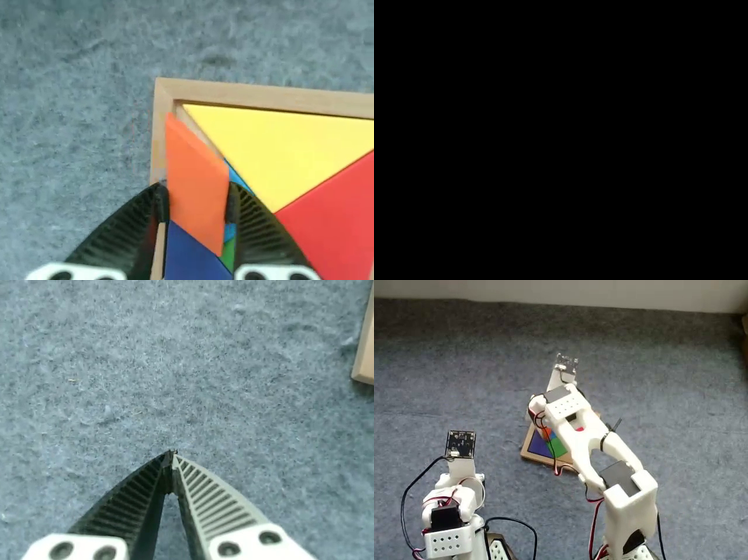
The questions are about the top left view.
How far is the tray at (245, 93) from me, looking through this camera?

It's about 12.0 cm away.

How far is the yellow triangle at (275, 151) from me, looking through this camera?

It's about 12.1 cm away.

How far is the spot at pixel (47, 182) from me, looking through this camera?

It's about 16.0 cm away.

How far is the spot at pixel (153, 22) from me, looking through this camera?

It's about 13.1 cm away.

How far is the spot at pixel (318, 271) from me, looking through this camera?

It's about 12.8 cm away.

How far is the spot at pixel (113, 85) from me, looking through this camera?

It's about 14.1 cm away.

